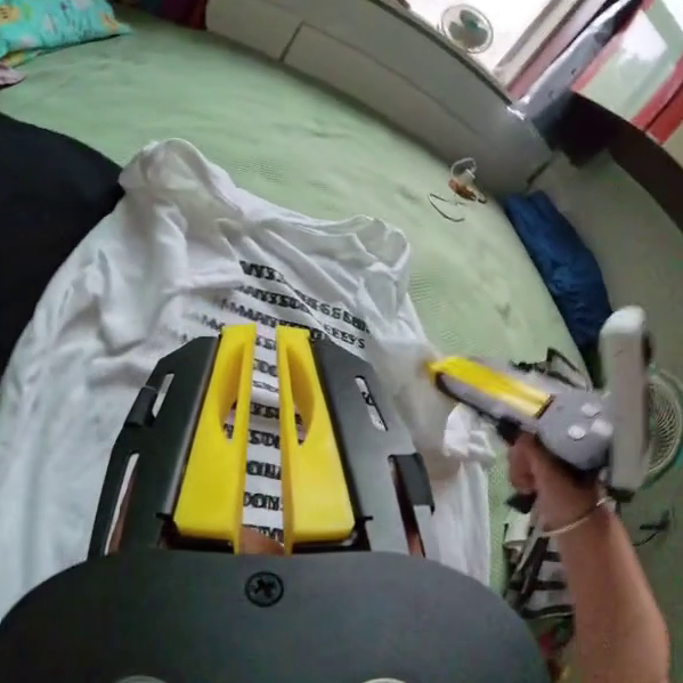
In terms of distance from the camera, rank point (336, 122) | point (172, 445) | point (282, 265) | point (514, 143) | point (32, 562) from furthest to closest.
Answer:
point (514, 143) → point (336, 122) → point (282, 265) → point (32, 562) → point (172, 445)

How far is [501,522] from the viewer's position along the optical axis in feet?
1.09

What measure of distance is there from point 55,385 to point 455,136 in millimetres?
1578

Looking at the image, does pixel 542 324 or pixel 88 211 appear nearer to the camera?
pixel 88 211

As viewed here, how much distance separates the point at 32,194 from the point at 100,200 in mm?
68

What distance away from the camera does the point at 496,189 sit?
1426mm

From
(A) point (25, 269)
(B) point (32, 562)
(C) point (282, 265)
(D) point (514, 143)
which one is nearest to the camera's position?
(B) point (32, 562)

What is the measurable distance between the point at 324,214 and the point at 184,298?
0.864 ft

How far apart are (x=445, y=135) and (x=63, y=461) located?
62.39 inches

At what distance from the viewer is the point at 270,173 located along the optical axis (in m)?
0.42

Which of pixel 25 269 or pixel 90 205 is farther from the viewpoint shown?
pixel 90 205

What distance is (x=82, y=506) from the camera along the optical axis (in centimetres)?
13.5

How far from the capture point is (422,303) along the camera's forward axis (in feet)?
1.46

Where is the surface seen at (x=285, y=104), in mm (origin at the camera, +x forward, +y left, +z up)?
(640, 106, 575)

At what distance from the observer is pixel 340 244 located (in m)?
0.38

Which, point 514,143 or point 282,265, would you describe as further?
point 514,143

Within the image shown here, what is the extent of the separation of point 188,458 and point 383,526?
0.160 feet

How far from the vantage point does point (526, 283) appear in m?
0.90

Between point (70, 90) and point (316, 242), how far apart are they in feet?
1.65

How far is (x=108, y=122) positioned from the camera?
300 mm

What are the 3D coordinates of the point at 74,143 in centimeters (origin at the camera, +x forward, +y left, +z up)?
(21.0, 26.1, 21.2)

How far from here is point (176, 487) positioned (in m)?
0.06

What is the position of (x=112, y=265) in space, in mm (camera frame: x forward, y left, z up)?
(211, 185, 66)
